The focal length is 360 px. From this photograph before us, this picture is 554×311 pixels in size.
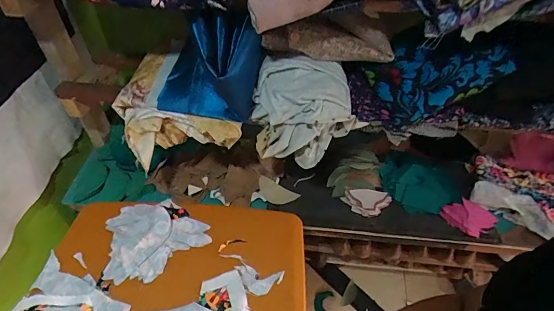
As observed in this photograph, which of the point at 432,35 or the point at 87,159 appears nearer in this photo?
the point at 432,35

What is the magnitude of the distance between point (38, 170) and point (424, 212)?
0.95 metres

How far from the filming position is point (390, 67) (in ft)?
2.35

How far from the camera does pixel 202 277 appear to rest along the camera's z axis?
26.05 inches

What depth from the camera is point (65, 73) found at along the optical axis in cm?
85.8

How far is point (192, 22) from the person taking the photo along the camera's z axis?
62.0 cm

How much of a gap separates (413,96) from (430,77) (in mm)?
50

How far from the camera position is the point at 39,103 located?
880 millimetres

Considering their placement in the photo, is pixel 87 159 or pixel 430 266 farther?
pixel 430 266

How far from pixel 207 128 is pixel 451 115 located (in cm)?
46.5

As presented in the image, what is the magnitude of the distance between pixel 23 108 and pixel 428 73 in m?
0.88

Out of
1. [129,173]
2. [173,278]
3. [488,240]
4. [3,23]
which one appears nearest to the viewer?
[173,278]

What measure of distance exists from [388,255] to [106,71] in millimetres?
939

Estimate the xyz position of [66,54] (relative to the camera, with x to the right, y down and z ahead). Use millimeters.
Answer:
(-495, -238, 847)

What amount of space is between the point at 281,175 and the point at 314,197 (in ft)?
0.33

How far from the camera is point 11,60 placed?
30.06 inches

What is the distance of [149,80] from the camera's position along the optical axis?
0.71 meters

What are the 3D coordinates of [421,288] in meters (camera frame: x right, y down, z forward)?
(0.534, 0.490, 1.329)

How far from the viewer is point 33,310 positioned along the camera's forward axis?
0.59 meters

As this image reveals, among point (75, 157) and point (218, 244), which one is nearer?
point (218, 244)

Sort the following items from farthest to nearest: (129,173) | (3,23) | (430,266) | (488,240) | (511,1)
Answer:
(430,266), (129,173), (488,240), (3,23), (511,1)

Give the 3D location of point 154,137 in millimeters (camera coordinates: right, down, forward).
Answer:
(-245, -36, 724)

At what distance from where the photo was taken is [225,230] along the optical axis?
71.4 cm
